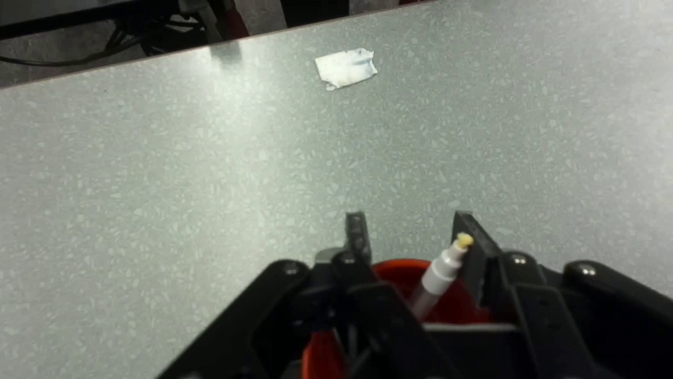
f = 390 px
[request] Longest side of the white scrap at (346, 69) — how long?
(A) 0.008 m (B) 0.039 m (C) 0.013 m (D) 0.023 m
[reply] (B)
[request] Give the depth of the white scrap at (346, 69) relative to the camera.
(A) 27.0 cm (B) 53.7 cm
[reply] (A)
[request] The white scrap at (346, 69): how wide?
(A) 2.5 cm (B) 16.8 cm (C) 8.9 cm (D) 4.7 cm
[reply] (A)
